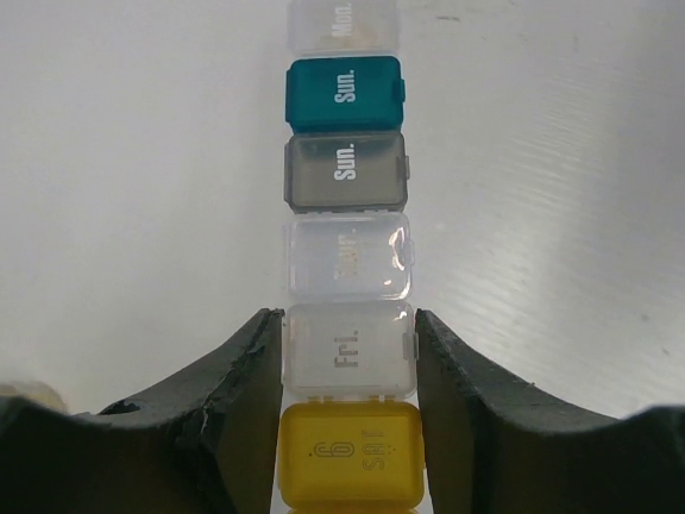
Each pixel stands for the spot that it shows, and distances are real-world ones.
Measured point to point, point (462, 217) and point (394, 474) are 133 millimeters apart.
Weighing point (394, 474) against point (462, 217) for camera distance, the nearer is point (394, 474).
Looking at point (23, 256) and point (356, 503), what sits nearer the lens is point (356, 503).
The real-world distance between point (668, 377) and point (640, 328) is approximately 23 millimeters.
